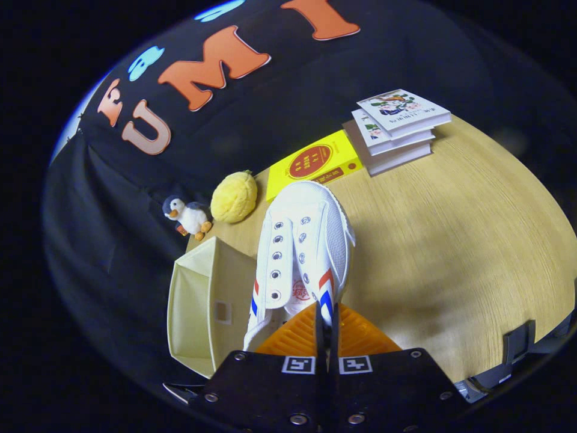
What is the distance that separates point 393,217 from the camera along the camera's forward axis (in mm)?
309

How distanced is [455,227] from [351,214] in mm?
203

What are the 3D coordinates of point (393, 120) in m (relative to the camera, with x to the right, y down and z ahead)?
(0.212, -0.244, 0.334)

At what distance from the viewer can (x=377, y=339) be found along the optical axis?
0.077 metres

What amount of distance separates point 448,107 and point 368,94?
1.052 ft

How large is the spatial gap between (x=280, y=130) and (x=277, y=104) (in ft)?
0.405

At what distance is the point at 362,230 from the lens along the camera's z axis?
33.8cm

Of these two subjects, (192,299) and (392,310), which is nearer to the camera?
(392,310)

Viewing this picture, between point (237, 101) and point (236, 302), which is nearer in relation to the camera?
point (236, 302)

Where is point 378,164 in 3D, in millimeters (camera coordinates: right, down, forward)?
(186, -131, 376)

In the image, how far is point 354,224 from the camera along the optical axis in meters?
0.356

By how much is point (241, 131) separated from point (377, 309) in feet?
2.532

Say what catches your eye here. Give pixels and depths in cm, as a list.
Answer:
- yellow book (311,165): 50.0 cm

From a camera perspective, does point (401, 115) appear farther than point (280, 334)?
Yes

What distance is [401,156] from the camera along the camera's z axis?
0.353 meters

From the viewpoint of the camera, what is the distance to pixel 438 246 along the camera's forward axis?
0.225 meters

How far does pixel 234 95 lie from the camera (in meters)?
0.557

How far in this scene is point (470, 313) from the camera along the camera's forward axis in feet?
0.443
